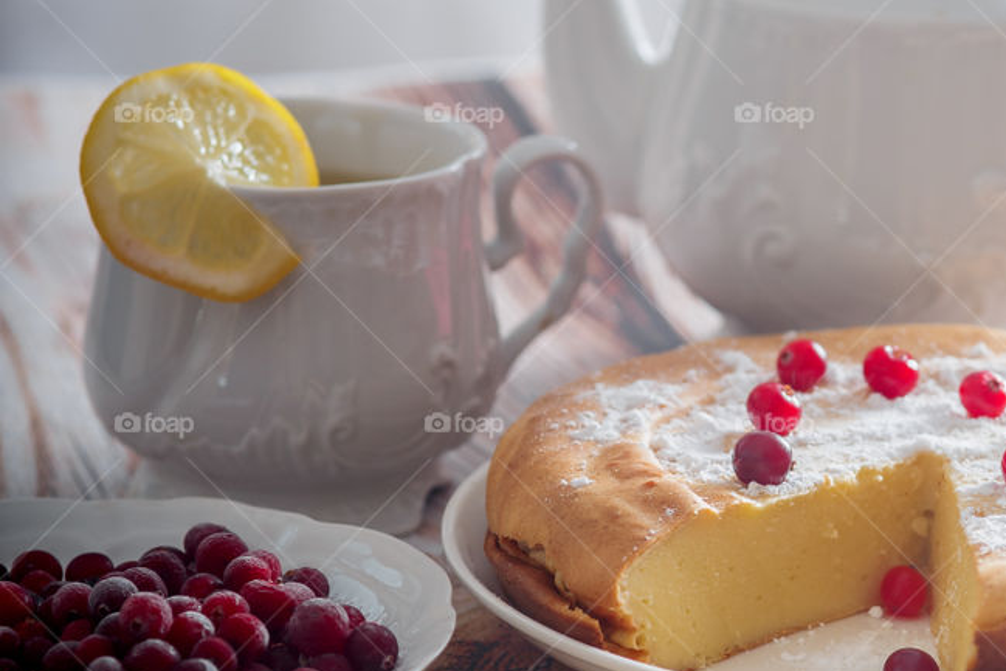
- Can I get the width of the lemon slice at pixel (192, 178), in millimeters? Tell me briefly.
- Around 60 millimetres, I'd say.
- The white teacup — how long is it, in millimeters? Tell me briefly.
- Roughly 133 millimetres.
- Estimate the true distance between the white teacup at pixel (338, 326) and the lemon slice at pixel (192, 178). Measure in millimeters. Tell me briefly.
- About 51 millimetres apart.
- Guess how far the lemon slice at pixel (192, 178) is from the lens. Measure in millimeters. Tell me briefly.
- Maybe 705 millimetres.
